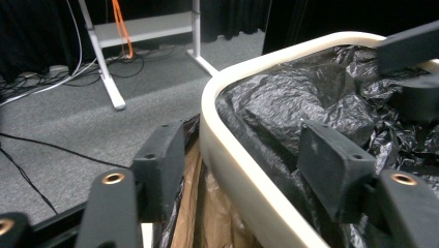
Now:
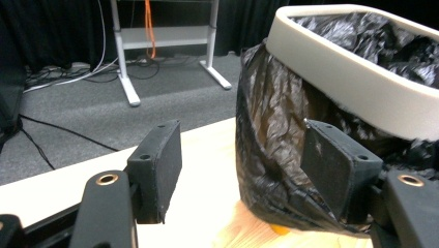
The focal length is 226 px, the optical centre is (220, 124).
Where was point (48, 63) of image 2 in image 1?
[22, 70]
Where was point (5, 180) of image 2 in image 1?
out of view
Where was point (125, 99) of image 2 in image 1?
[110, 103]
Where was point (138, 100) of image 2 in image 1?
[123, 103]
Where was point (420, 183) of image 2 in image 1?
on the gripper
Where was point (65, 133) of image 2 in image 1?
[48, 148]
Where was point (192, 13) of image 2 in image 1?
[172, 0]
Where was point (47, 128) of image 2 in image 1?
[27, 145]
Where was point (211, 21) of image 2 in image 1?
[194, 6]
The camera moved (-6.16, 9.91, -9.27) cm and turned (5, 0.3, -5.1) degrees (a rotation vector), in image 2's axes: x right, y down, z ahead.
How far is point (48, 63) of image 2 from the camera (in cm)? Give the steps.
Same point in image 1: (22, 70)
Lens distortion: small
Corrected for the turn = (22, 70) rotated by (-5, -0.3, 5.1) degrees = (29, 73)
Disparity in x = 29 - 48 = -19 px
Pixels from centre = 29 - 220 = -191 px
Depth = (focal length * move right - pixels from centre * move ahead) / disparity = (226 * (-6.16) - (-191) * (-9.27)) / (-19) = (-1392.16 - 1770.57) / (-19) = -3162.73 / (-19) = 166.5 cm
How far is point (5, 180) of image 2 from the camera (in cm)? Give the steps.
Same point in image 1: out of view, so can't triangulate
Depth ≈ 100.0 cm
